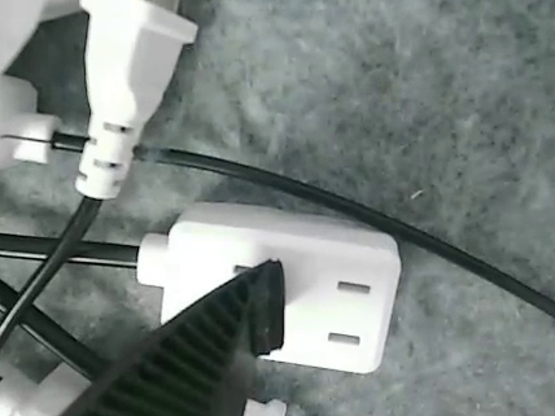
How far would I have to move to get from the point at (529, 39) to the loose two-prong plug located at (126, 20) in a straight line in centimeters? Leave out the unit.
8.2
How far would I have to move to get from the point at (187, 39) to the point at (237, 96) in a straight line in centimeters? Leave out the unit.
1.7
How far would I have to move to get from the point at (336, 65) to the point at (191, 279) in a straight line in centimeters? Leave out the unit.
5.6
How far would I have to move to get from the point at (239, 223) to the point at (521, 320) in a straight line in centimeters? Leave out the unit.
7.5
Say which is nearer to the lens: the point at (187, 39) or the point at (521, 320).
point at (187, 39)
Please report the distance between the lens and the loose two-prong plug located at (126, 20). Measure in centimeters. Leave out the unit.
10.8
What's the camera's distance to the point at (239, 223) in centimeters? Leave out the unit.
12.6
